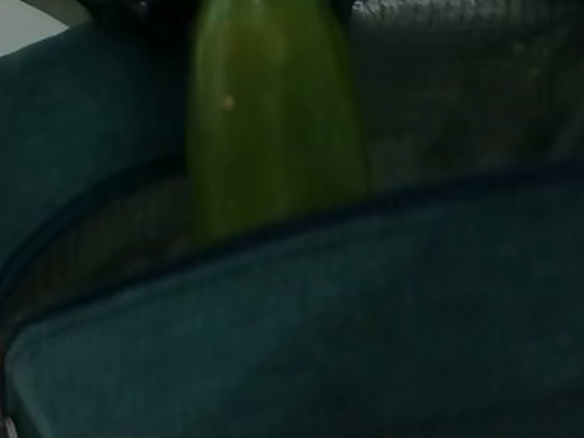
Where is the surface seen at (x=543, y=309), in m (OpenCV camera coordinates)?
(0.053, 0.019, 0.243)

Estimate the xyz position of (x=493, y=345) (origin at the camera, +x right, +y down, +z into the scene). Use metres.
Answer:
(0.042, 0.026, 0.240)

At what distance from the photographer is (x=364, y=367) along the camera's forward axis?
23.5cm

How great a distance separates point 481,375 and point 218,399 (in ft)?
0.182

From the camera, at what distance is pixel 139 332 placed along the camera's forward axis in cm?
24.3

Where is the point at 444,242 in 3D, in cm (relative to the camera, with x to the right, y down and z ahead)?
(3.2, 0.5, 23.8)

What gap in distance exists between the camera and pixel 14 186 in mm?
278

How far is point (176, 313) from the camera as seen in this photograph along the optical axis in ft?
0.789

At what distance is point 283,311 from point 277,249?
0.51 inches

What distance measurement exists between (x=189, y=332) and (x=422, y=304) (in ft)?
0.160

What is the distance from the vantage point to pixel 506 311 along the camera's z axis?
24.1 cm

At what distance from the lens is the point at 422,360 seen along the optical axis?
0.237 meters

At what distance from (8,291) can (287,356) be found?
7.8 cm

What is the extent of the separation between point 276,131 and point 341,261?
0.140 ft

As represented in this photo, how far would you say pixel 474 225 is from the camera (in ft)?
0.786

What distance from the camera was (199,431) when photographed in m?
0.234

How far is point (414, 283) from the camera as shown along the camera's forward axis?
23.6 cm

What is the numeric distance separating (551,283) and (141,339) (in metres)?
0.088
